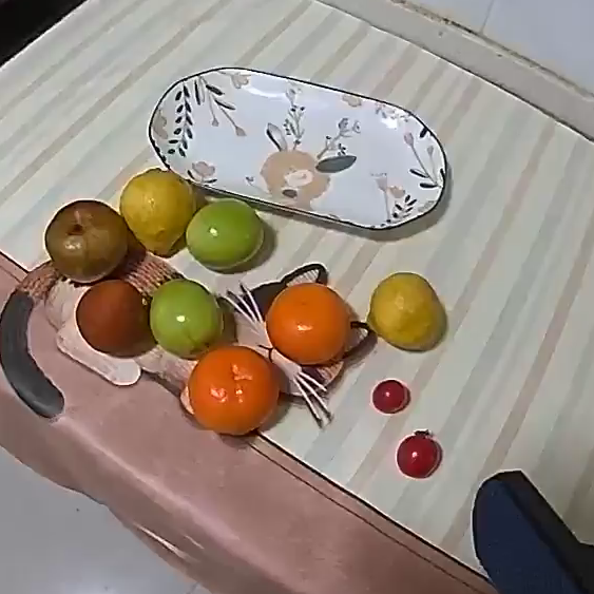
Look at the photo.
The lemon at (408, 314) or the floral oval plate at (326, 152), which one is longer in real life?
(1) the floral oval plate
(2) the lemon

(1)

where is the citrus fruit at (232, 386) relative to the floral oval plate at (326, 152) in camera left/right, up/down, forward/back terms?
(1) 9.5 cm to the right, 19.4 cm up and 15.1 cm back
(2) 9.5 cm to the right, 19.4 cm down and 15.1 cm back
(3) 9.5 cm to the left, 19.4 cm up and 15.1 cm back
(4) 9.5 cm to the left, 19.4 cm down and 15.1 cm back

(4)

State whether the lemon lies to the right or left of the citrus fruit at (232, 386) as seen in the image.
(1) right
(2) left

(1)

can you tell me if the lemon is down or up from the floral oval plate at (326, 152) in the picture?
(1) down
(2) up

(1)

